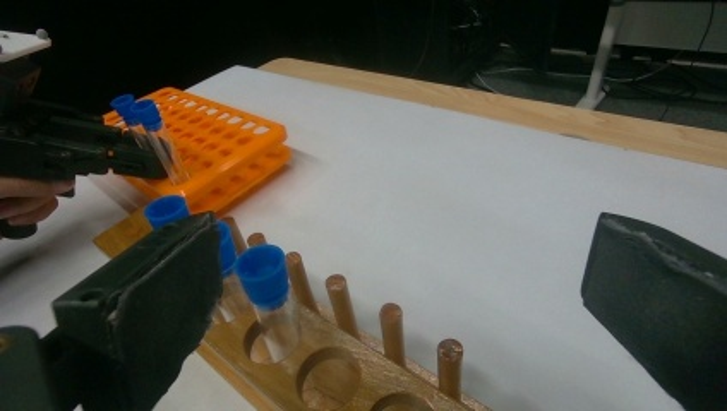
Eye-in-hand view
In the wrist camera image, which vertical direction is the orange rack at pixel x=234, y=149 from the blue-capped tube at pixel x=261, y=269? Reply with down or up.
Up.

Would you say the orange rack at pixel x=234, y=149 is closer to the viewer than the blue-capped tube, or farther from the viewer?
Farther.

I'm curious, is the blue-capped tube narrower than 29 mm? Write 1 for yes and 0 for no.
1

